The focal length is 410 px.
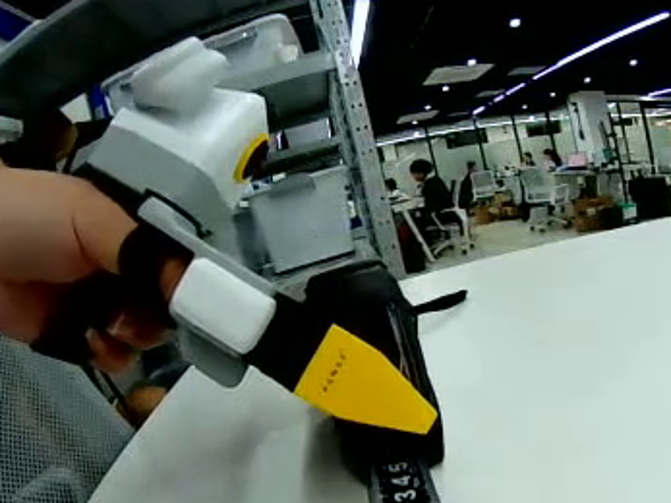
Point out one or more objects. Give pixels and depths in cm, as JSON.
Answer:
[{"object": "short blade", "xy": [403, 502], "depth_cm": 12.0}]

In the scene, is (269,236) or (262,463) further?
(269,236)

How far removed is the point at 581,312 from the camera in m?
0.26

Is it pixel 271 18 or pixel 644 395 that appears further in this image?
pixel 271 18

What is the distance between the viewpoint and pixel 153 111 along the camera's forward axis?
0.546 ft

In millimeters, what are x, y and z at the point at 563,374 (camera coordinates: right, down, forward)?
(121, 63, 186)

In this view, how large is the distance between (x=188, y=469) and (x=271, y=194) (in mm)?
1008

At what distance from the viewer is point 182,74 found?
0.532 ft

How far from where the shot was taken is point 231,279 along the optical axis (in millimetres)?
143

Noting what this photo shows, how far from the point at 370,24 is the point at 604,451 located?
406.5 cm

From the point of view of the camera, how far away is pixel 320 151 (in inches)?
89.48

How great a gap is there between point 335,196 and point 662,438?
111.4 cm

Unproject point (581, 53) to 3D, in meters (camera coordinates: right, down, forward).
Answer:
(3.101, -2.936, 4.420)

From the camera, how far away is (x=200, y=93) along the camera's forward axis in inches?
6.68

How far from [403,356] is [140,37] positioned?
1.75 meters

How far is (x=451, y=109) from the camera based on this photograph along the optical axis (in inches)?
226.60

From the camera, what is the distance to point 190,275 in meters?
0.14

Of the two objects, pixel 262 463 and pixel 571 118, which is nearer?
pixel 262 463
